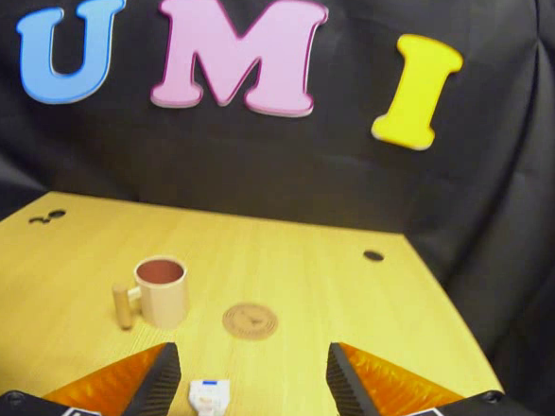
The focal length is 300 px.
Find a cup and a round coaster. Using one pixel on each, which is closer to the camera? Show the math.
Cup: pixel (158, 290), depth: about 37.7 cm
Round coaster: pixel (250, 321), depth: about 44.0 cm
Depths: 37.7 < 44.0
Answer: cup
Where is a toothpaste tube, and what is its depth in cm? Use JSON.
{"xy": [208, 390], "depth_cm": 29.4}
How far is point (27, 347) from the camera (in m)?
0.311
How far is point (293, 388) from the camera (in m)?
0.321
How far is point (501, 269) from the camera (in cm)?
58.9
